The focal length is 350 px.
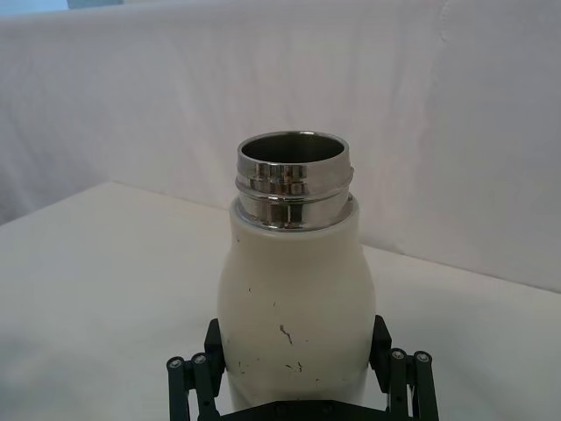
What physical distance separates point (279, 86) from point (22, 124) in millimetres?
677

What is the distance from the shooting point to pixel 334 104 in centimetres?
38.4

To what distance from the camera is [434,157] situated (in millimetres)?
357

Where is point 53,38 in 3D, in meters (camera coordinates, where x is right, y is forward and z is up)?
(-0.384, 0.575, 0.299)

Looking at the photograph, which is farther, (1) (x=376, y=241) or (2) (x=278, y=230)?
(1) (x=376, y=241)

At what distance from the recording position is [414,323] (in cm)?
33.8

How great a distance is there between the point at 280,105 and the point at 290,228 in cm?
33.4

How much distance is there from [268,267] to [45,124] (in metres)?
0.799

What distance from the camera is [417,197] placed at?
38.7 cm

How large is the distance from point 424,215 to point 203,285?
27.1cm

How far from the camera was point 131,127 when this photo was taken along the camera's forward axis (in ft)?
1.924

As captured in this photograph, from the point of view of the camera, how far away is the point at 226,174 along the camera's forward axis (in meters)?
0.527

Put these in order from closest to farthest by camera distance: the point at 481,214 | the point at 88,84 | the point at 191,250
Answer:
the point at 481,214 < the point at 191,250 < the point at 88,84

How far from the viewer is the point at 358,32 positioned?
33.7cm

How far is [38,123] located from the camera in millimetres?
729

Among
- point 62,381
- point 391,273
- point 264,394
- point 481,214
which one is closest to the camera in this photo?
point 264,394

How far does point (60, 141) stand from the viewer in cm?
72.2

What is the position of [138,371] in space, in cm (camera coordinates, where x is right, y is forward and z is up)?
(-12.9, 30.8, -13.9)

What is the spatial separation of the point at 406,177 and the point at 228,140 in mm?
249

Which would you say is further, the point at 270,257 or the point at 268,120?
the point at 268,120

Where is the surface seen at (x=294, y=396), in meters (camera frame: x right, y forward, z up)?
(0.005, 0.140, -0.073)

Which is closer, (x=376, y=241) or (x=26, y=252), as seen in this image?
(x=376, y=241)

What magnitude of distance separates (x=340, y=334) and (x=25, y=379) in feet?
1.063
